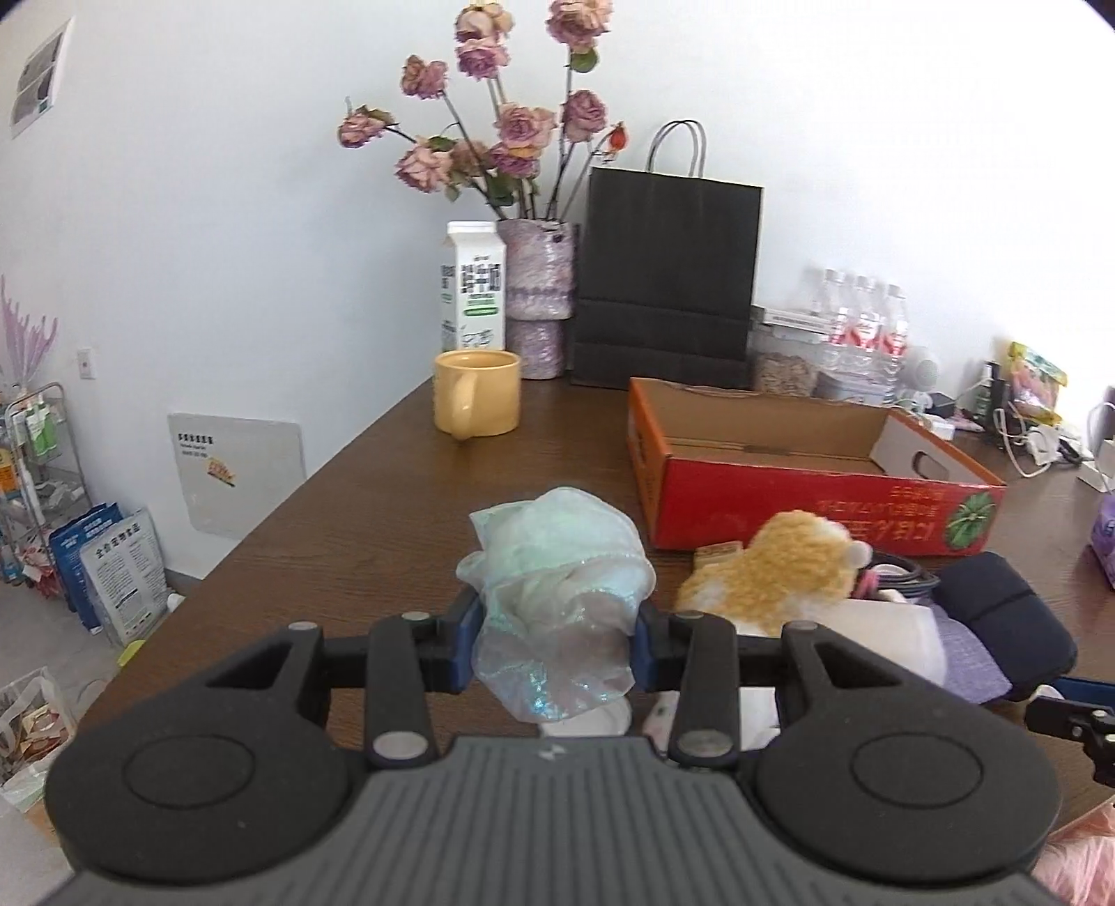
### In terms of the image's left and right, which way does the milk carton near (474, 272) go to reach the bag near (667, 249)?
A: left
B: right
B

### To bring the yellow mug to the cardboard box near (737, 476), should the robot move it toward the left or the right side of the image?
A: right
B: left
A

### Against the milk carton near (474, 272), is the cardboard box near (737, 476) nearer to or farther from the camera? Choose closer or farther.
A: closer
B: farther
A

